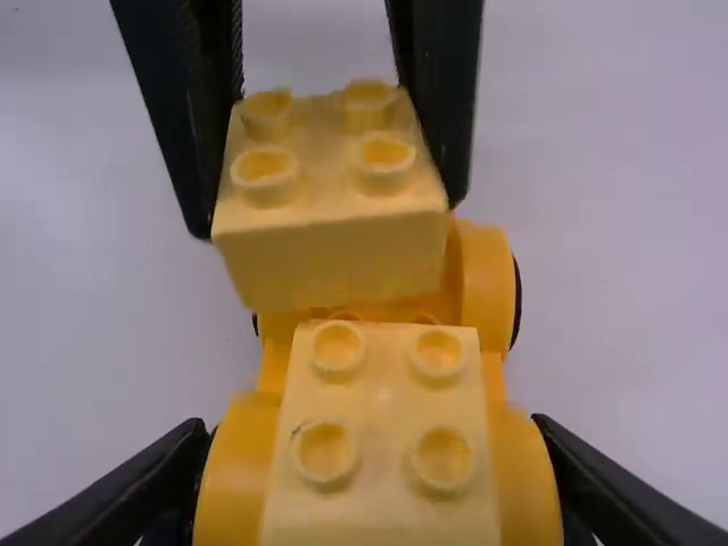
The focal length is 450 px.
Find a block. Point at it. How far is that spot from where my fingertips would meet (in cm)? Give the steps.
Where the fingertips would meet: at (368, 441), depth ≈ 9.5 cm
Block: at (382, 460), depth ≈ 6.2 cm
Forward = object depth - fingertip depth = 6.2 - 9.5 = -3.3 cm
Right of the fingertips ≈ 0.2 cm
Down from the fingertips ≈ -0.9 cm
Distance = √(forward² + right² + down²) = √((-3.3)² + 0.2² + (-0.9)²) = 3.4 cm
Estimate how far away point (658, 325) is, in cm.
12.5
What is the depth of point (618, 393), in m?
0.113
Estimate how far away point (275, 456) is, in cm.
6.4
